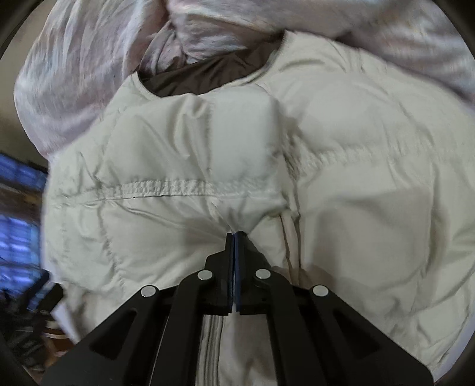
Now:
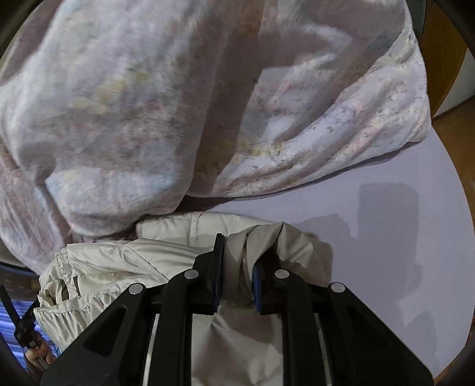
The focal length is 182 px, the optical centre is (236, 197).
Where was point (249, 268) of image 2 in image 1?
moved
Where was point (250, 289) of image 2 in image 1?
on the gripper
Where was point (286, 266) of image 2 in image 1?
on the gripper
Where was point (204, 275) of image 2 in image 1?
on the gripper
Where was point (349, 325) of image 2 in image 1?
on the gripper
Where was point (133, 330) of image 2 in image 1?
on the gripper
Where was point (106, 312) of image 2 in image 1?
on the gripper
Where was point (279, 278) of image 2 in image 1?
on the gripper
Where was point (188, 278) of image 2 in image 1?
on the gripper
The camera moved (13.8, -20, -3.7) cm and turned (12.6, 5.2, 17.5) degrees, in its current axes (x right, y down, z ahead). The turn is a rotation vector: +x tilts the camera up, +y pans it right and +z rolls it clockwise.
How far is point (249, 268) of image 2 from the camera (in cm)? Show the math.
Match in image 1: it moved, so can't triangulate
Estimated depth: about 8.7 cm
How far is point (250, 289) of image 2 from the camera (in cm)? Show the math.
Match in image 1: it moves with the camera, so can't triangulate
Estimated depth: about 8.8 cm
